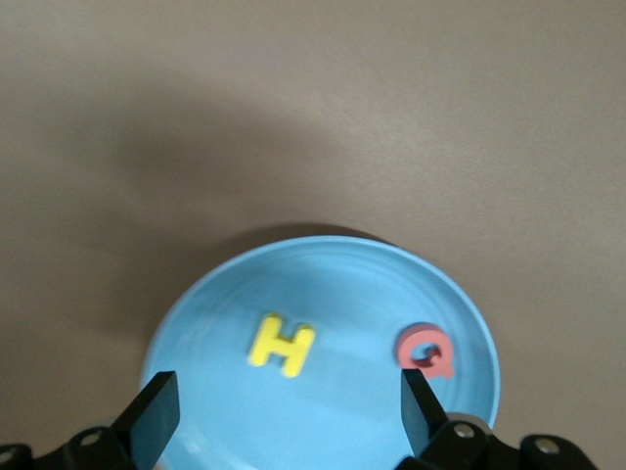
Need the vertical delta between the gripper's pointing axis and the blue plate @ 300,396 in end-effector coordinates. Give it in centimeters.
down 4.6
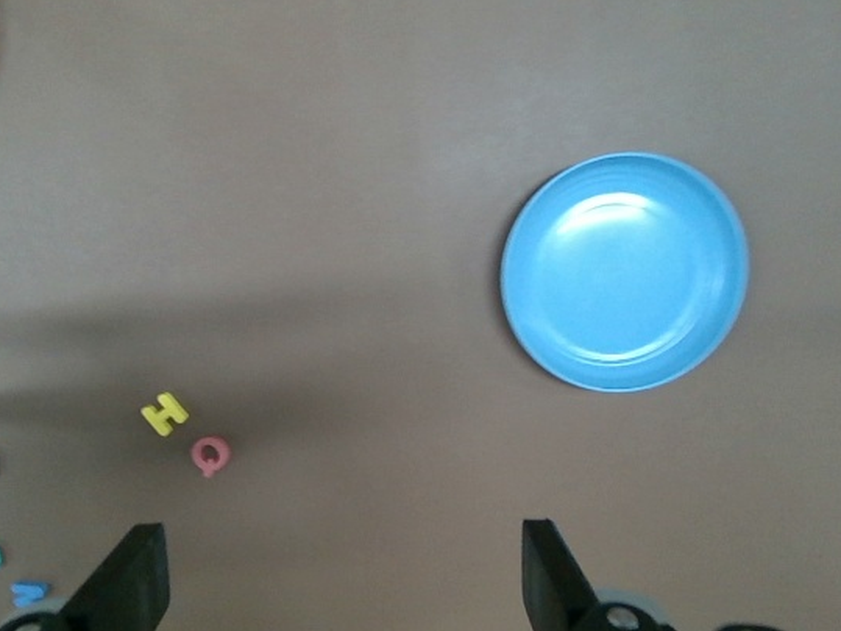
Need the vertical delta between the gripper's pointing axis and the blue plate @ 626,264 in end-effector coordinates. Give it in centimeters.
up 5.7
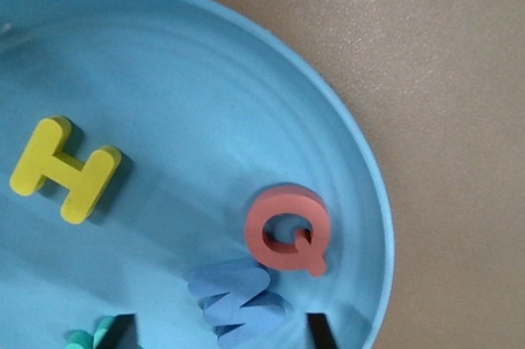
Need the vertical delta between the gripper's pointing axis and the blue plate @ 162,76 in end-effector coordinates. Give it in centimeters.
up 9.2
